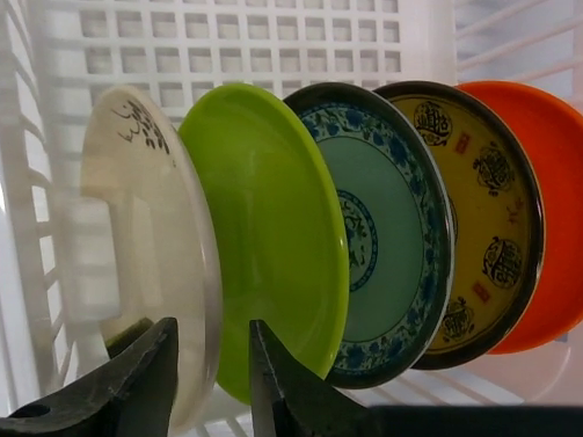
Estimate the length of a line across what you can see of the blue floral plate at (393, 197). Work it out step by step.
Real size ≈ 12.5 cm
Edge pixels: (358, 87), (400, 373)
Apparent size = sqrt((400 - 358)^2 + (373 - 87)^2) = 289 px
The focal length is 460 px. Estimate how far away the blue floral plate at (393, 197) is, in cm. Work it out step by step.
Depth = focal length * real size / apparent size = 460 * 12.5 / 289 = 19.9 cm
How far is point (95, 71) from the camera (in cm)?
26.4
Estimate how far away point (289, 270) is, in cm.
18.0
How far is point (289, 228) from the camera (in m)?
0.177
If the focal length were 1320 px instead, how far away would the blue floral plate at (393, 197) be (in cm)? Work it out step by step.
Depth = focal length * real size / apparent size = 1320 * 12.5 / 289 = 57.1 cm
